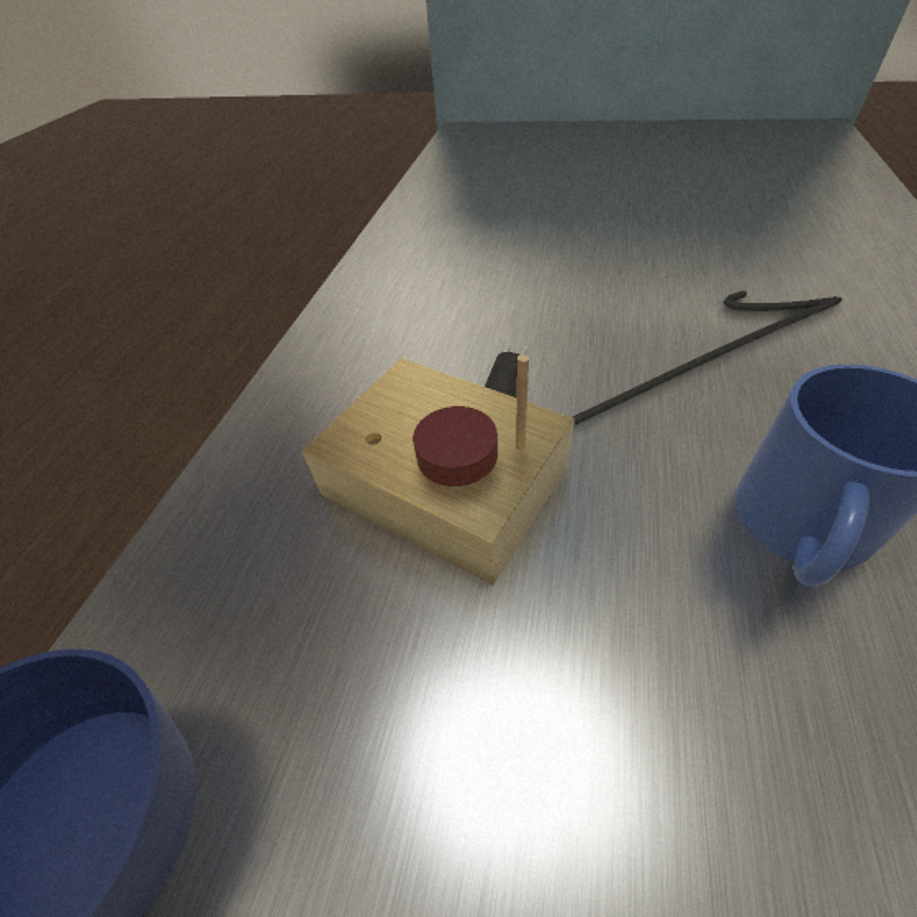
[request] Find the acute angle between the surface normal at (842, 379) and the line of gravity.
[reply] 90°
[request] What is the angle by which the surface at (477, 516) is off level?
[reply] 0°
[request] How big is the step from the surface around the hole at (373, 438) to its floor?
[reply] 0.5cm
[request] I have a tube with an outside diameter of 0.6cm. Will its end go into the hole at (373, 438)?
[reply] yes
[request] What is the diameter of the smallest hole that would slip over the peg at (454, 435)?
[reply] 4.6cm
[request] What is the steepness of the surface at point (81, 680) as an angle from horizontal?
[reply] 79°
